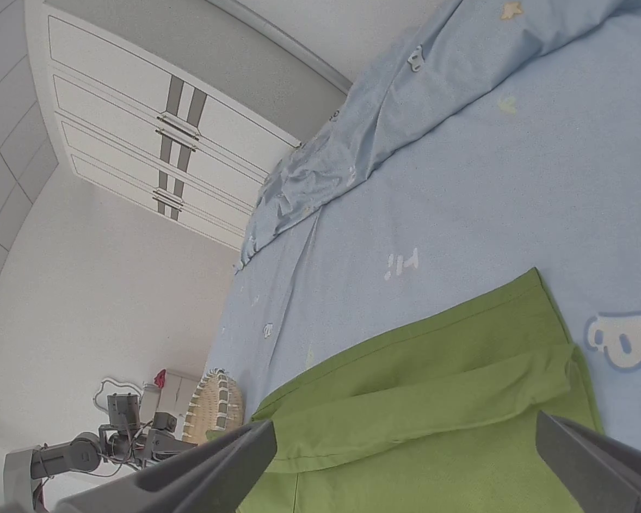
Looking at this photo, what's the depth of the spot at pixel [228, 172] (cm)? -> 160.9 cm
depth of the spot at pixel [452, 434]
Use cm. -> 15.4 cm
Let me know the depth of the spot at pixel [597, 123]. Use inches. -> 6.0 in
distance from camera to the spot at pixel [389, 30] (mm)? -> 1112 mm
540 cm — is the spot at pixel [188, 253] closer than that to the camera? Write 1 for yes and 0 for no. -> 1
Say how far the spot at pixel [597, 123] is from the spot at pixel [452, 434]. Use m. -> 0.278 m
